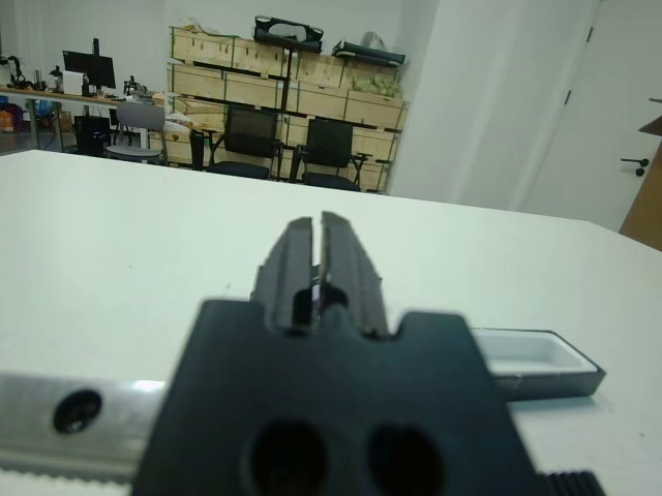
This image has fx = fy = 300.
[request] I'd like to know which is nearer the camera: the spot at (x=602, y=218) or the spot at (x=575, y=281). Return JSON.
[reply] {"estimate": "spot at (x=575, y=281)"}
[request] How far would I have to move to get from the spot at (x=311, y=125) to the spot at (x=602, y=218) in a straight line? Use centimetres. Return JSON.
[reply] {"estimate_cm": 234}
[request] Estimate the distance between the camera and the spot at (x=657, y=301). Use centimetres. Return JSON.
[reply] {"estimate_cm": 40}
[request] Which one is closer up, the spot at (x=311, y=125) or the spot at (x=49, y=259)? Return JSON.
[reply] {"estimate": "spot at (x=49, y=259)"}
